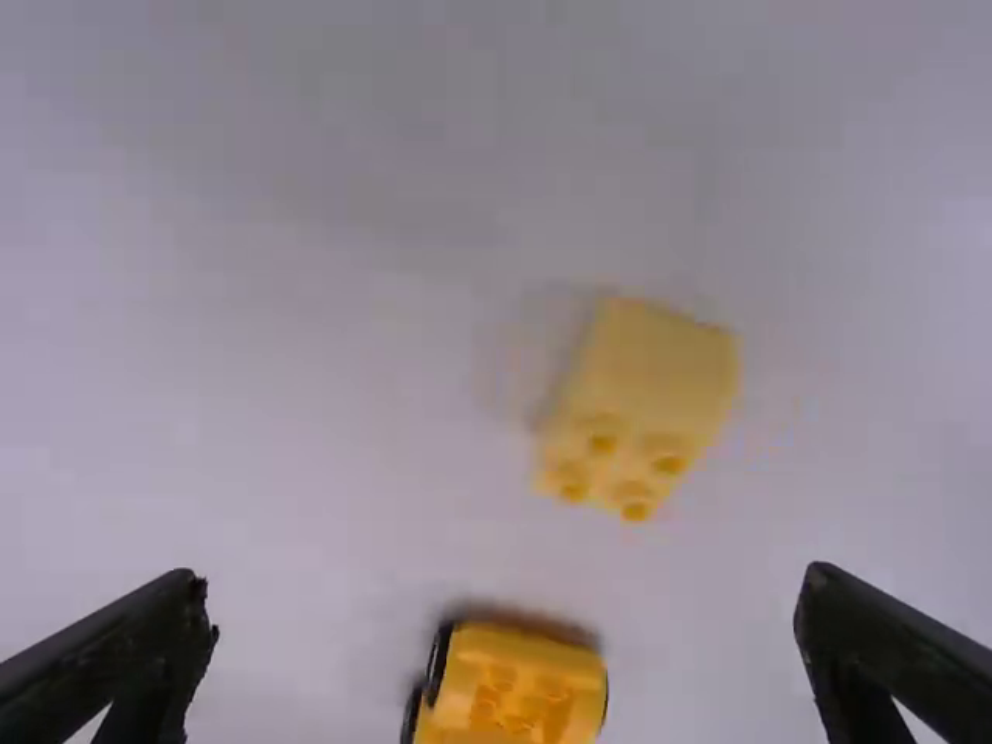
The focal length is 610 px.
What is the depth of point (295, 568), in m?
0.20
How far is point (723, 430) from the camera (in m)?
0.15
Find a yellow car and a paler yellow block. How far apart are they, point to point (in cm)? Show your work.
Yellow car: pixel (501, 685), depth ≈ 19.6 cm
Paler yellow block: pixel (648, 388), depth ≈ 12.7 cm
Difference across the image ≈ 10.2 cm
Depth difference = 19.6 - 12.7 = 6.9 cm
Straight-line distance = √(difference across the image² + depth difference²) = √(10.2² + 6.9²) = 12.3 cm
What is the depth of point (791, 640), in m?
0.21
